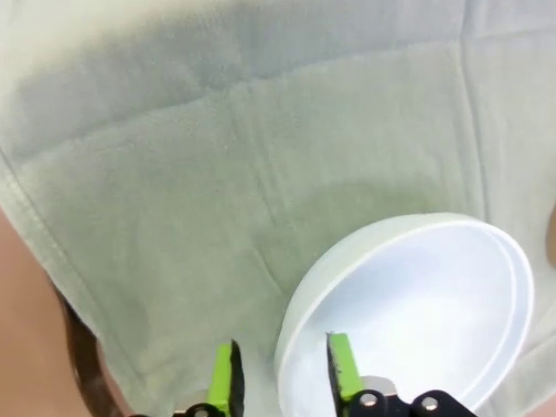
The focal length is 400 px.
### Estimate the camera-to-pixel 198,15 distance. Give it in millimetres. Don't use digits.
one hundred thirty-one millimetres

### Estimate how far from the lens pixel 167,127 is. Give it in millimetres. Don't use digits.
one hundred thirty-eight millimetres

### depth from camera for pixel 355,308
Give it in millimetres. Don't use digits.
one hundred seventy millimetres

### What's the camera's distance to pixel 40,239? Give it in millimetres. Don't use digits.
one hundred thirty-nine millimetres

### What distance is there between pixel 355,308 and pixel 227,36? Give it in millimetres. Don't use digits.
one hundred twenty-three millimetres

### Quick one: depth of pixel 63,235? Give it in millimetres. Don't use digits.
one hundred forty-one millimetres

